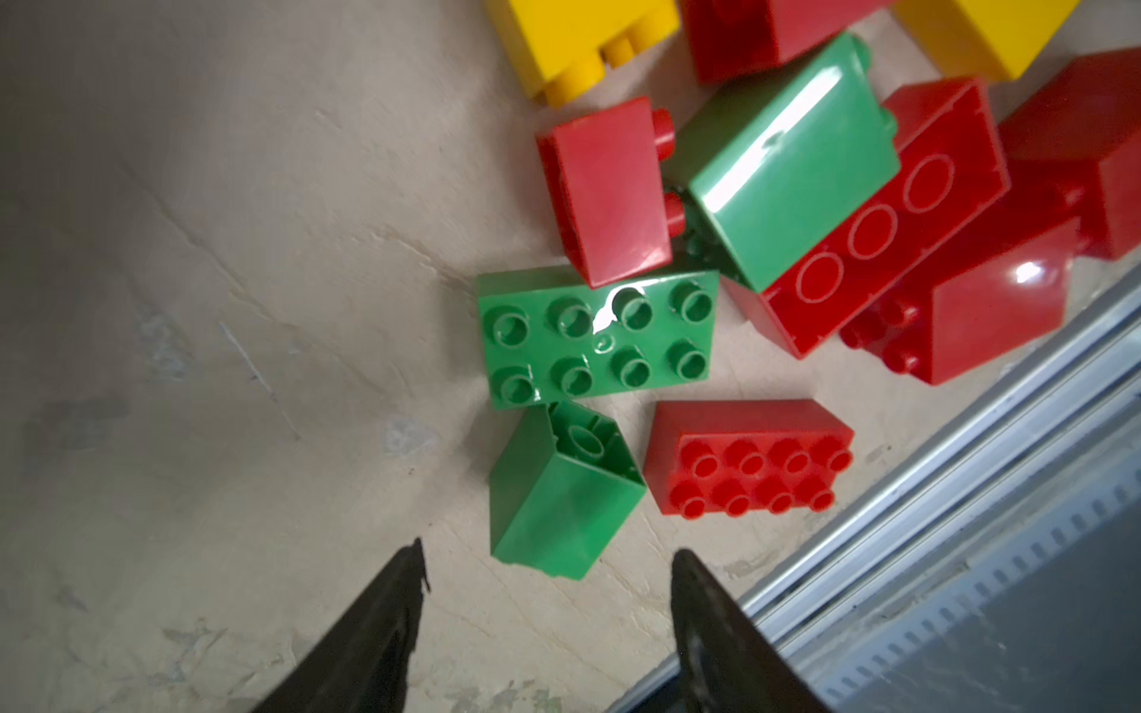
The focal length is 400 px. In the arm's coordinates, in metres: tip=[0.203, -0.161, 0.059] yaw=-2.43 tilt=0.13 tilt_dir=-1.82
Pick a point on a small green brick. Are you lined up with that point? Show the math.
Small green brick: pixel (559, 499)
Spot straight below the gripper: (538, 506)
Error right in the image ≈ 0.006 m
Error up in the image ≈ 0.001 m
Image right, in the arm's axes = (cos(yaw), sin(yaw)) = (cos(-2.43), sin(-2.43)) = (-0.757, -0.653)
Image up, in the arm's axes = (-sin(yaw), cos(yaw)) = (0.653, -0.757)
Move = error right × image right + error up × image up = 0.006 × (-0.757, -0.653) + 0.001 × (0.653, -0.757) = (-0.004, -0.005) m
Target = tip + move = (0.203, -0.161) + (-0.004, -0.005) = (0.199, -0.166) m
Length of the move = √((-0.004)² + (-0.005)²) = 0.006 m
Lined up (within 0.02 m)? 0.006 < 0.02, so yes
